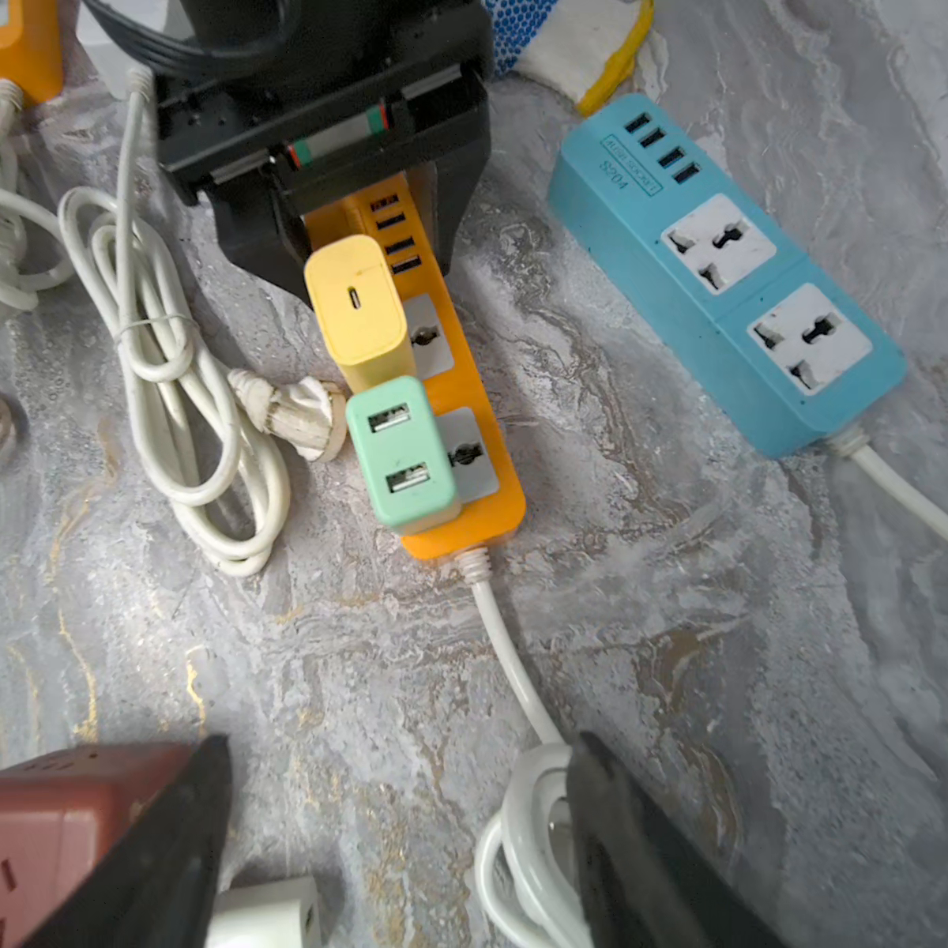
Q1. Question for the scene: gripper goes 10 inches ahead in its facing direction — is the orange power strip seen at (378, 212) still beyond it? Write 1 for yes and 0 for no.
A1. 0

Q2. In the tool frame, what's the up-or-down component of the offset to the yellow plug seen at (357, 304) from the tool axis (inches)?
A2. up 2.1 inches

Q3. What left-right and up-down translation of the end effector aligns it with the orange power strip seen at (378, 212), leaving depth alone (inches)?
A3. left 0.6 inches, up 3.0 inches

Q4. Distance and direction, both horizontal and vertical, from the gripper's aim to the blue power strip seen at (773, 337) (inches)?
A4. right 5.5 inches, up 1.5 inches

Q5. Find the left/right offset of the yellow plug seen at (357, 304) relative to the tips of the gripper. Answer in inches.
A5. left 0.7 inches

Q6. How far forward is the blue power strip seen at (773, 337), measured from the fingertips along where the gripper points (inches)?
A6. ~5.7 inches

